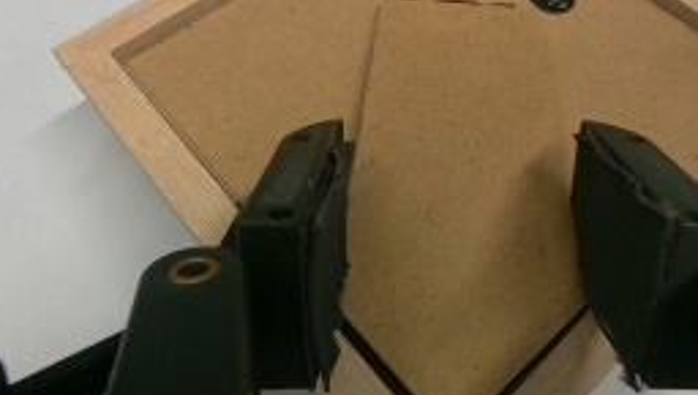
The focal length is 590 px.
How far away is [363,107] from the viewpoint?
10.5 cm

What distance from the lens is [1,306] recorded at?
139 mm

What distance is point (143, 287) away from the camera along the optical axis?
2.69 inches

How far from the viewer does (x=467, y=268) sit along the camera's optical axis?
0.299 ft

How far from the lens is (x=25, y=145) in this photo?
0.157m

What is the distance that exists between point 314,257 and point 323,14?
7.6 centimetres

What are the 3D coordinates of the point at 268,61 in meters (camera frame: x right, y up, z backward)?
(-0.017, 0.030, -0.129)

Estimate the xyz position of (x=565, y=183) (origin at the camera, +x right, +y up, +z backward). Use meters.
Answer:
(0.037, 0.002, -0.097)

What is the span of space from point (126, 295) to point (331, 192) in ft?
0.245

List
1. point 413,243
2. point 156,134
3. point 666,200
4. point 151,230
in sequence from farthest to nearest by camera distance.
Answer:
point 151,230
point 156,134
point 413,243
point 666,200

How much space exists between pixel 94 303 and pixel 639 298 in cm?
11.3

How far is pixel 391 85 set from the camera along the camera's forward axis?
10.7cm

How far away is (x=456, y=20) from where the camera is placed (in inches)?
4.80

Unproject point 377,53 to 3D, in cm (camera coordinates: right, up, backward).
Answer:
(0.6, 2.9, -11.6)

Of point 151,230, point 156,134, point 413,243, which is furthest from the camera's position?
point 151,230

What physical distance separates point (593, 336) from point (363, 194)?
41 millimetres

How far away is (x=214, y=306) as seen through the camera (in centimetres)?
6.4

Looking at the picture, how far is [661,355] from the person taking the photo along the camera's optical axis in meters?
0.071

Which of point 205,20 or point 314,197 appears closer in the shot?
point 314,197

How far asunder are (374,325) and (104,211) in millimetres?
87

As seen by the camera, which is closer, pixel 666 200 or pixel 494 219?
pixel 666 200

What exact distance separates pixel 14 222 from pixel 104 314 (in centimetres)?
3.4
